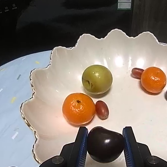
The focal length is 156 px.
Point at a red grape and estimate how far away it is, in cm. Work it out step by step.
Position in the image: (101, 110)
Edge pixels: (101, 100), (103, 120)
Span in pixels = √((103 - 101)² + (120 - 100)²) = 20 px
Actual span ≈ 2.8 cm
Distance from the camera = focal length · actual span / span in pixels = 156 · 2.8 / 20 = 21.8 cm
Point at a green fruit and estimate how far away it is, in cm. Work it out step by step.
Position in the image: (97, 79)
Edge pixels: (94, 64), (100, 94)
Span in pixels = √((100 - 94)² + (94 - 64)²) = 31 px
Actual span ≈ 4.6 cm
Distance from the camera = focal length · actual span / span in pixels = 156 · 4.6 / 31 = 23.1 cm
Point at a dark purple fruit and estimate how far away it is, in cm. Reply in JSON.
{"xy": [105, 144], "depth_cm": 10.5}
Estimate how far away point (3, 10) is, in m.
0.353
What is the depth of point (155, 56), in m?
0.280
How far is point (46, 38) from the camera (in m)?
0.467
